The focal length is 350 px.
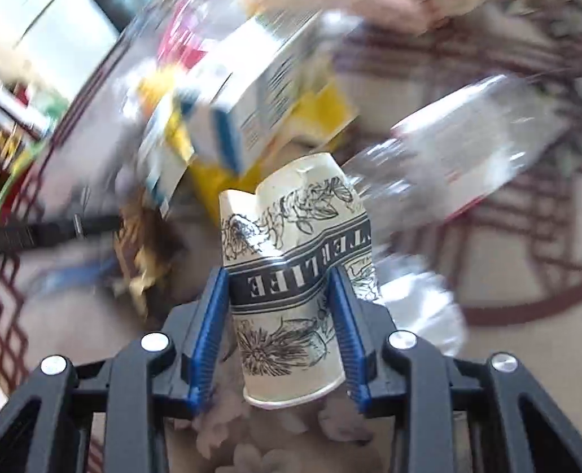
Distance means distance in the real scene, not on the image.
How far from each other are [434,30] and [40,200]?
1.493 feet

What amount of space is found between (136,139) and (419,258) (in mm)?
275

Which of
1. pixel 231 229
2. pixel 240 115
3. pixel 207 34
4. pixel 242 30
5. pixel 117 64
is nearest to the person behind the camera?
pixel 231 229

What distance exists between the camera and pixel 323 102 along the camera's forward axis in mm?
224

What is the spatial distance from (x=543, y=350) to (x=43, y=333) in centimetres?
39.9

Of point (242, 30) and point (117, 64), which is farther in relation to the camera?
point (117, 64)

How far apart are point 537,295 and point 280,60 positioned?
208 mm

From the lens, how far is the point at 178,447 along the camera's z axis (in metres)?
0.201

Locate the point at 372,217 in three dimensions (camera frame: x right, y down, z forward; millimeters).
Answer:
(44, -10, 183)

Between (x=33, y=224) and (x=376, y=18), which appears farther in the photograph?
(x=376, y=18)

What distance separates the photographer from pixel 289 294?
119 millimetres

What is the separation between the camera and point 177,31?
30.1 cm

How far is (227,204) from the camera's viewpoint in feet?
0.423

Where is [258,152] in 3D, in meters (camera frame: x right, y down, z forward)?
(-0.018, -0.047, 0.191)

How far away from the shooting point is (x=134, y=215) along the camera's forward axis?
0.256 metres

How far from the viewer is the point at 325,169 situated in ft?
0.424

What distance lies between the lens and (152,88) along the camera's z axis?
231 mm

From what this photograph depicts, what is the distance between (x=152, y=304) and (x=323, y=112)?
0.613ft

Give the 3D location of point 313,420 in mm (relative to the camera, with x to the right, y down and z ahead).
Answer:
(14, 112, 190)

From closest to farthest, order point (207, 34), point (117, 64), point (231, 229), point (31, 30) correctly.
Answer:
point (231, 229) < point (207, 34) < point (117, 64) < point (31, 30)

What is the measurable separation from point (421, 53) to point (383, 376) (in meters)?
0.275

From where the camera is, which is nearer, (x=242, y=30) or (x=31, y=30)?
(x=242, y=30)

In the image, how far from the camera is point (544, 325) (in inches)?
6.60
